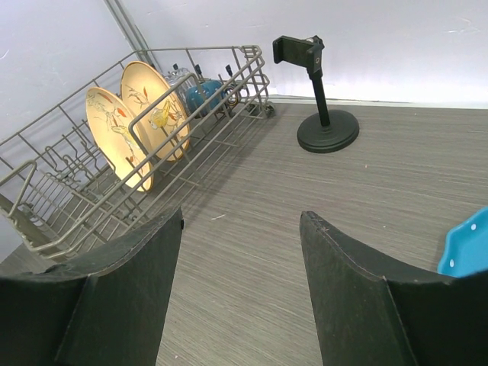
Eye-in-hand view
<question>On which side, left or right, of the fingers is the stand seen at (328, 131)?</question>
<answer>right</answer>
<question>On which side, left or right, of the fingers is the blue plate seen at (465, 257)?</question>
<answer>right</answer>
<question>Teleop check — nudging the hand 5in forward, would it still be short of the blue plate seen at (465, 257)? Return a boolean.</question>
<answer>false</answer>
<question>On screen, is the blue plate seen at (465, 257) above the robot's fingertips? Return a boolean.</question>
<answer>false</answer>
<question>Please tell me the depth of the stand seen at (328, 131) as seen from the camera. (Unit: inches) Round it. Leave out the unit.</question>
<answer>21</answer>
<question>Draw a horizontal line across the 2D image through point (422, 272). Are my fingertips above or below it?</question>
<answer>above</answer>
